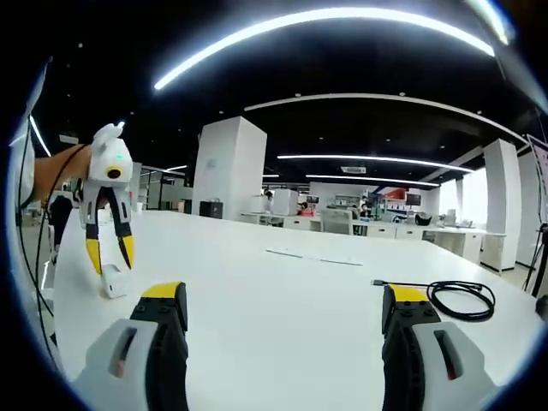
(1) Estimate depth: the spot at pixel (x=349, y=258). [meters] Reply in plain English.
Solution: Measured from the camera, the spot at pixel (x=349, y=258) is 0.526m away.
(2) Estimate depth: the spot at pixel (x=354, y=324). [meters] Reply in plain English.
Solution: Measured from the camera, the spot at pixel (x=354, y=324) is 0.187m away.
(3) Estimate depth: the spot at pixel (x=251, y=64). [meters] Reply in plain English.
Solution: Measured from the camera, the spot at pixel (x=251, y=64) is 1.885m away.
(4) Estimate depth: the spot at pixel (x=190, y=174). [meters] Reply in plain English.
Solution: Measured from the camera, the spot at pixel (x=190, y=174) is 3.775m away.
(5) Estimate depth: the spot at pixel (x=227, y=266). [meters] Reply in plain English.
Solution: Measured from the camera, the spot at pixel (x=227, y=266) is 0.382m away.
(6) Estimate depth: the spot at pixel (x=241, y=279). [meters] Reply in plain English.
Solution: Measured from the camera, the spot at pixel (x=241, y=279) is 0.322m away.
